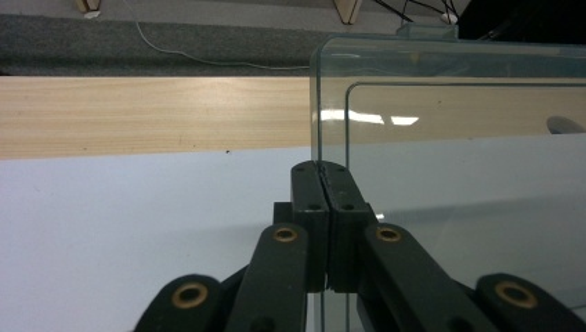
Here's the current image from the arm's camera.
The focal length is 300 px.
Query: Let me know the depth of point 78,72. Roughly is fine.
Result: 113 centimetres
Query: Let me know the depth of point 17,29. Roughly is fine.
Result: 96 centimetres
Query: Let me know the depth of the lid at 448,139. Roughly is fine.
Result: 18 centimetres
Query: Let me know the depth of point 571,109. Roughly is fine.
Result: 19 centimetres
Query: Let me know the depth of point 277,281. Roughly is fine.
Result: 6 centimetres
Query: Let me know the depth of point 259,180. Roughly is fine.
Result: 27 centimetres
